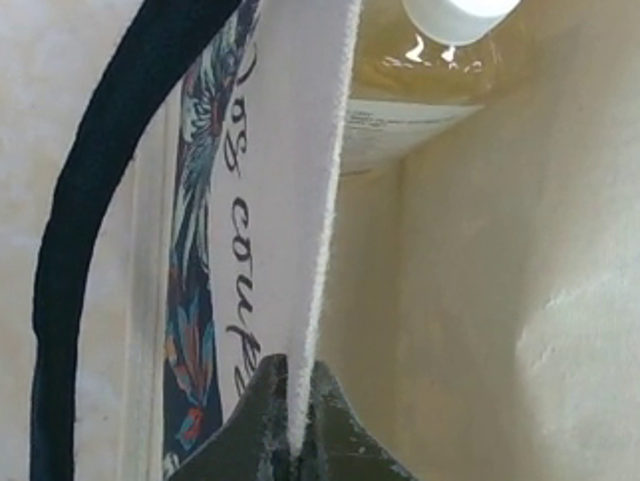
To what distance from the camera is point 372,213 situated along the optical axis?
33.6cm

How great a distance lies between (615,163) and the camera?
219mm

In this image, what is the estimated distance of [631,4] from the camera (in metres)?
0.226

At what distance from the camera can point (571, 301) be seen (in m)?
0.221

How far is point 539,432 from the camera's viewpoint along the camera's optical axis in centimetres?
22.6

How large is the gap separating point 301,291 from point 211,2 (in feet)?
0.165

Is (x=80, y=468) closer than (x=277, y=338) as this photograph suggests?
No

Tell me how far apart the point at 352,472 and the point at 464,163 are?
203 mm

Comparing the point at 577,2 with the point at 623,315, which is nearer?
the point at 623,315

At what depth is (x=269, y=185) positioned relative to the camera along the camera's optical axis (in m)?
0.144

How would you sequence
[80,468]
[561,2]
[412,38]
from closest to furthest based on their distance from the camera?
[412,38] → [561,2] → [80,468]

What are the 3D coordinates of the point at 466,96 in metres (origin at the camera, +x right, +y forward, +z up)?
(0.044, 0.241, 0.044)

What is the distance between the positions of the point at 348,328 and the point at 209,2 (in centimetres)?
22.2

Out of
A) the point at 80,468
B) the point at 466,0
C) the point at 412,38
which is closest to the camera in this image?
the point at 466,0

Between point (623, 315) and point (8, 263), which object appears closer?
point (623, 315)

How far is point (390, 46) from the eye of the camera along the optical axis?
227 mm

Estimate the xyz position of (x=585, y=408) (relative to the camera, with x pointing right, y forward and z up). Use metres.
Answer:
(0.074, 0.216, -0.047)

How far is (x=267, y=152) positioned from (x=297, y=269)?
0.030m

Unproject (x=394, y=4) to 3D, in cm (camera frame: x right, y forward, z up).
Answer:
(2.1, 22.8, 6.8)

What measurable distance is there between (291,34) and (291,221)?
0.106 ft

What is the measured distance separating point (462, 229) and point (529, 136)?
0.042 metres

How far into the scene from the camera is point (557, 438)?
221 mm

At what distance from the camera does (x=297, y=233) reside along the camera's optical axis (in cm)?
12.7
